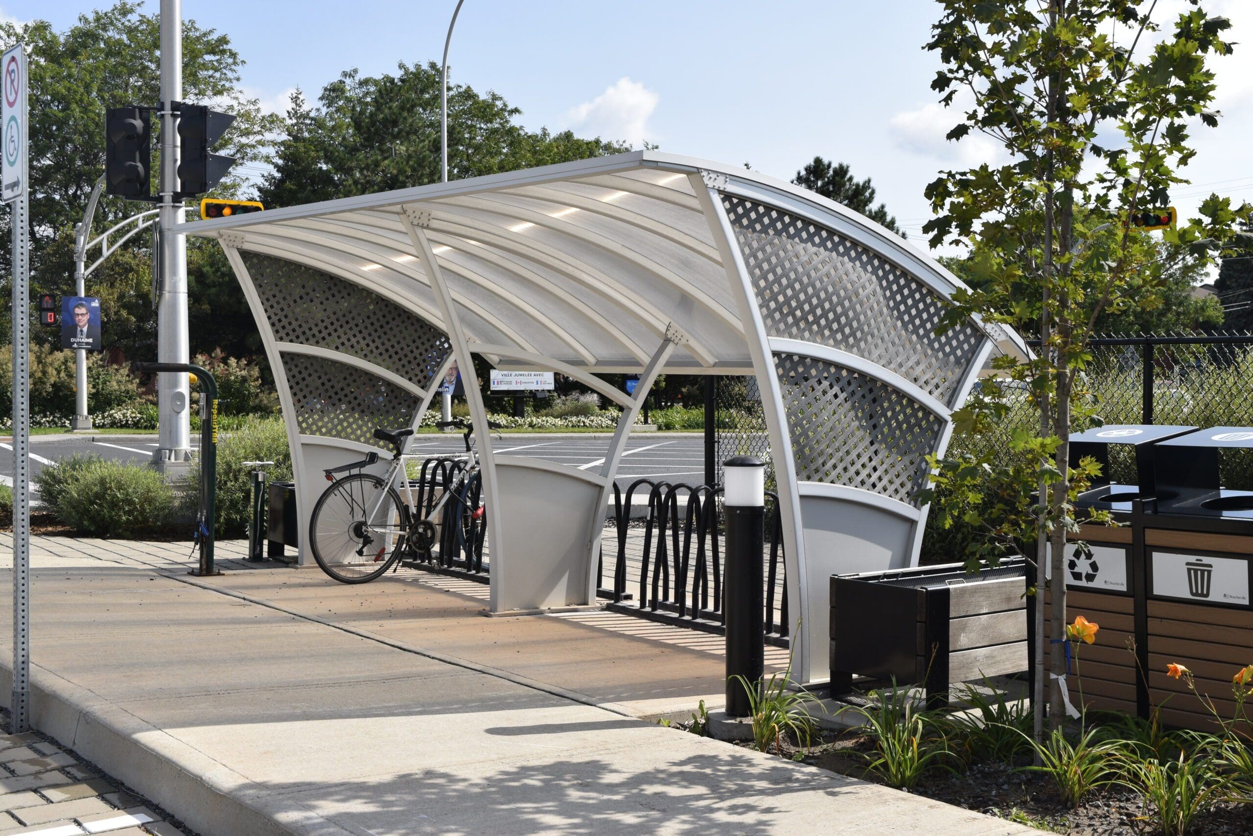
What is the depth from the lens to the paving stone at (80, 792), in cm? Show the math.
Edge pixels: (43, 796), (110, 785)
Actual span across the line of sight ≈ 25.9 cm
Span in the image = √((110 − 43)² + (796 − 785)²) = 68 px
Focal length ≈ 1220 px
Distance from the camera = focal length × actual span ÷ span in the image = 1220 × 25.9 ÷ 68 = 464.7 cm
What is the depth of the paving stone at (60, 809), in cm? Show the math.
Edge pixels: (17, 818), (107, 803)
Actual span across the line of sight ≈ 32.8 cm
Span in the image = √((107 − 17)² + (818 − 803)²) = 91 px
Distance from the camera = focal length × actual span ÷ span in the image = 1220 × 32.8 ÷ 91 = 439.7 cm
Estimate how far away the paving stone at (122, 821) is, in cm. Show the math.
Edge pixels: (83, 829), (152, 816)
Actual span across the line of sight ≈ 24.7 cm
Span in the image = √((152 − 83)² + (829 − 816)²) = 70 px
Distance from the camera = focal length × actual span ÷ span in the image = 1220 × 24.7 ÷ 70 = 430.5 cm
